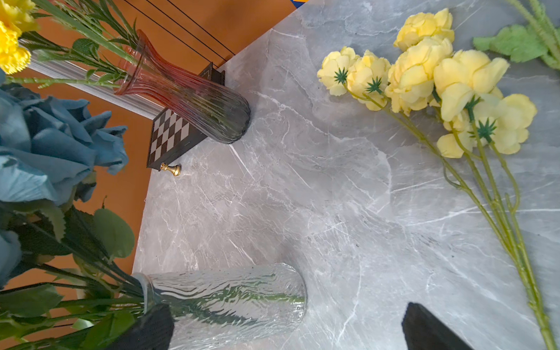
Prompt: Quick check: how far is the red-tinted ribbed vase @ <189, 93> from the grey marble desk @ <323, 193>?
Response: ~28.1 cm

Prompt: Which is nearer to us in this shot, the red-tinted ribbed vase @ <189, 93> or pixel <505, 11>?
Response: pixel <505, 11>

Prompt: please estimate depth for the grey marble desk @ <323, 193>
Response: ~33.8 cm

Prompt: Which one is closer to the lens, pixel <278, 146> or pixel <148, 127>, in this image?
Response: pixel <278, 146>

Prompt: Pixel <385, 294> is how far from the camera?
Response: ~25.5 cm

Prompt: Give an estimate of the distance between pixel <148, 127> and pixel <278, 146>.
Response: ~63.8 cm

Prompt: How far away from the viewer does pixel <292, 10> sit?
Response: ~51.7 cm

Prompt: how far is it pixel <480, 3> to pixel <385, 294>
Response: ~31.8 cm

